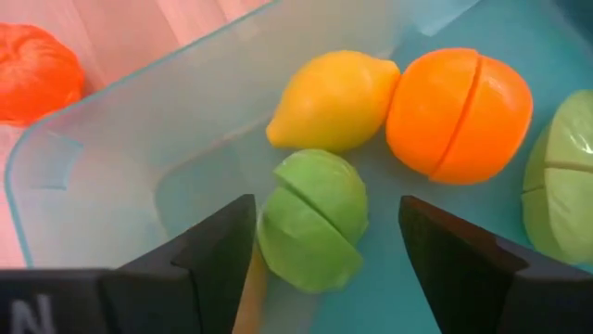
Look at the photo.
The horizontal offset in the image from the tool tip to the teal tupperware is 0.11 m to the left.
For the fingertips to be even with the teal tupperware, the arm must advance 0.06 m.
